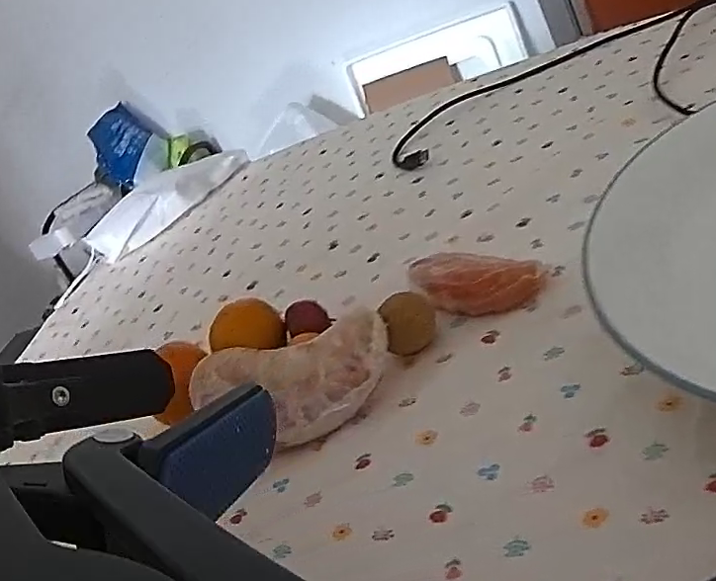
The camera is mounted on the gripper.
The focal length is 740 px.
how far apart the spot at pixel <206, 387> and the spot at pixel <452, 79>
(Unit: cm) Estimated: 161.2 centimetres.
Tell me the distance between the camera and the spot at pixel <448, 389>. (Unit: cm) About 28.5 centimetres.
Say how much deeper the spot at pixel <206, 387> sits than the spot at pixel <658, 308>. (Unit: cm) 8.4 centimetres farther.
What depth would a depth sensor at the camera report for the spot at pixel <679, 443>, in cm? I'd say 20.6 centimetres.
